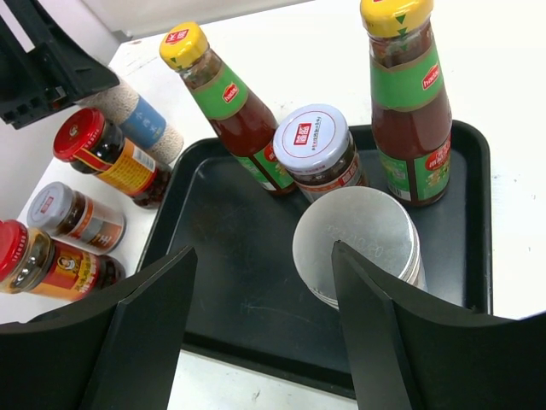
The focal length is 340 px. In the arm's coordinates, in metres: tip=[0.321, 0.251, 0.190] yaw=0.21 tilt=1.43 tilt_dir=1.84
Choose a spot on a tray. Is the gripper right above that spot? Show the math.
Tray: at (257, 319)
Spot straight below the gripper: (353, 323)
Offset right in the picture ≈ -0.090 m
Offset up in the picture ≈ 0.013 m
Picture right, in the arm's axes = (cos(yaw), sin(yaw)) = (cos(0.21), sin(0.21)) = (0.978, 0.208)
Picture up, in the arm's axes = (-sin(yaw), cos(yaw)) = (-0.208, 0.978)
Move = offset right · picture right + offset up · picture up = -0.090 · (0.978, 0.208) + 0.013 · (-0.208, 0.978) = (-0.091, -0.006) m
Goal = tip + move = (0.321, 0.251) + (-0.091, -0.006) = (0.230, 0.245) m
Length of the move = √((-0.091)² + (-0.006)²) = 0.091 m
Lined up (within 0.02 m)? 0.091 ≥ 0.02, so no
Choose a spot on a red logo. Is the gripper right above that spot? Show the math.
Red logo: at (304, 128)
Spot straight below the gripper: (353, 323)
Offset right in the picture ≈ 0.002 m
Offset up in the picture ≈ 0.130 m
Picture right, in the arm's axes = (cos(yaw), sin(yaw)) = (cos(0.21), sin(0.21)) = (0.978, 0.208)
Picture up, in the arm's axes = (-sin(yaw), cos(yaw)) = (-0.208, 0.978)
Move = offset right · picture right + offset up · picture up = 0.002 · (0.978, 0.208) + 0.130 · (-0.208, 0.978) = (-0.025, 0.128) m
Goal = tip + move = (0.321, 0.251) + (-0.025, 0.128) = (0.296, 0.379) m
Length of the move = √((-0.025)² + 0.128²) = 0.130 m
Lined up (within 0.02 m)? 0.130 ≥ 0.02, so no
